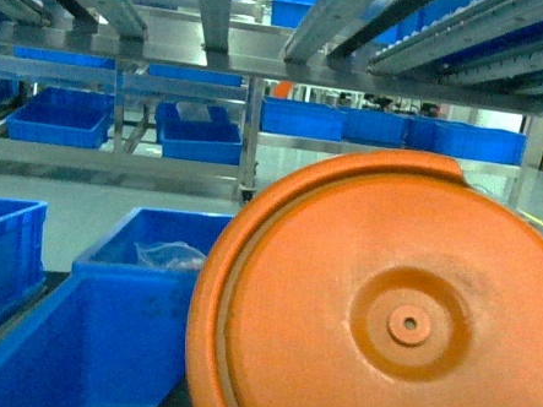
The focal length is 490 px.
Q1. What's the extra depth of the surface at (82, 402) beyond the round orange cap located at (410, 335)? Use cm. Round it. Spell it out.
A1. forty-seven centimetres

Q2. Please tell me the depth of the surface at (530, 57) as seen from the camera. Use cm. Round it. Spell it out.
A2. sixty-five centimetres

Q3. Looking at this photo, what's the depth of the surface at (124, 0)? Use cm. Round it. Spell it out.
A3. sixty-six centimetres

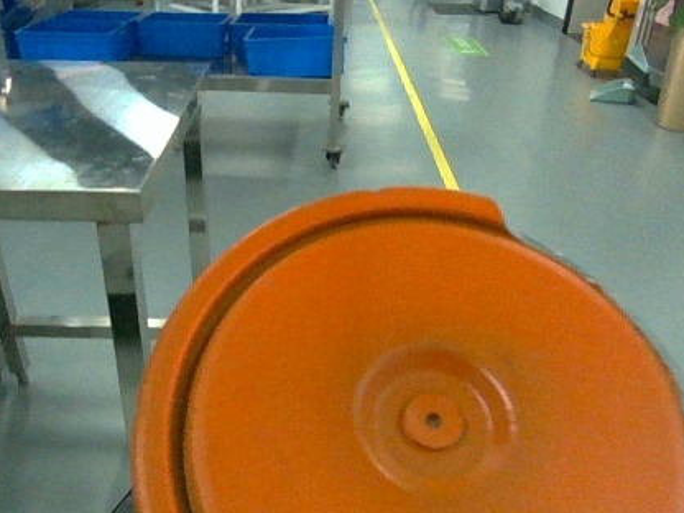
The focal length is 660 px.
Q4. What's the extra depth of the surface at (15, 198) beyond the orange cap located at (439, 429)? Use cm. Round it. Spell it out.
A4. sixty-three centimetres

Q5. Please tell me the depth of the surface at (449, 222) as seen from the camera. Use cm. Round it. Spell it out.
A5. seven centimetres

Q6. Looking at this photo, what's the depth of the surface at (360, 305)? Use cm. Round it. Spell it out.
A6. seven centimetres

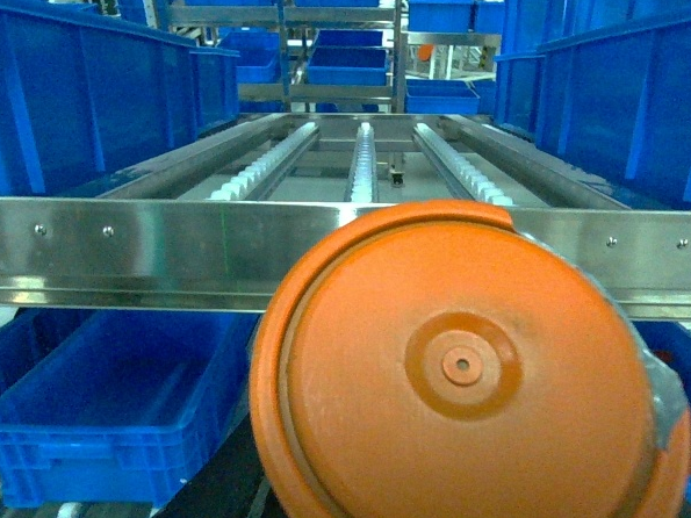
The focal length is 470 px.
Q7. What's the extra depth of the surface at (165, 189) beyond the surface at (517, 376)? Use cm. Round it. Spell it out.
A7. forty-six centimetres

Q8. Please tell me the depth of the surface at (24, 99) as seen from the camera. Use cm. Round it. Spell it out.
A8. thirty-nine centimetres

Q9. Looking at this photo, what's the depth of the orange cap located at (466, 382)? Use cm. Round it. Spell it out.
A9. seven centimetres

